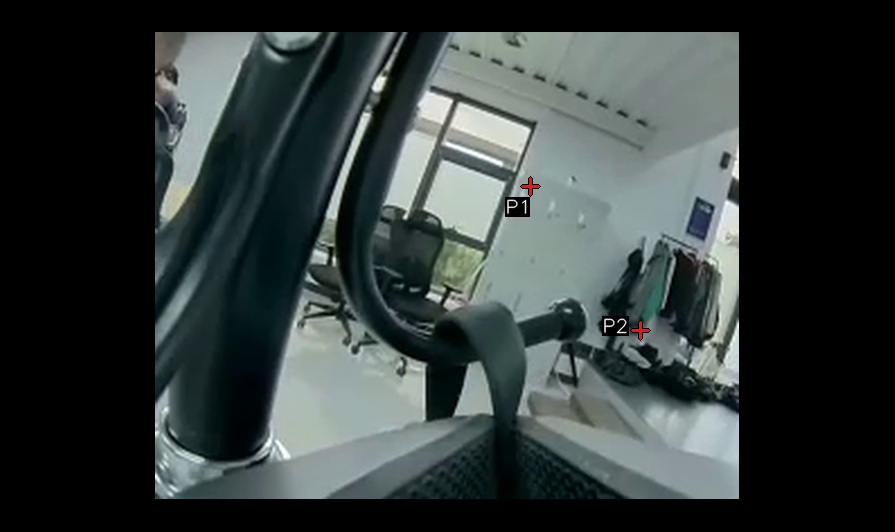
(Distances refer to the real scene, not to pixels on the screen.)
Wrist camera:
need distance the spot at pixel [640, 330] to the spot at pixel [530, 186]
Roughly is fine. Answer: Close to 1.8 meters.
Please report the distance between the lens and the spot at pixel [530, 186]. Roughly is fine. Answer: Around 2.9 meters.
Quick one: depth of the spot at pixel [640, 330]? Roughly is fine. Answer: The depth is 3.0 meters.
